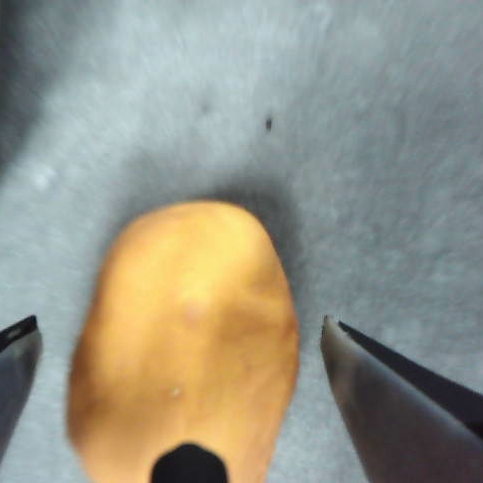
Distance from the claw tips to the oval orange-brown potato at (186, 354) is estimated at 2.8cm.
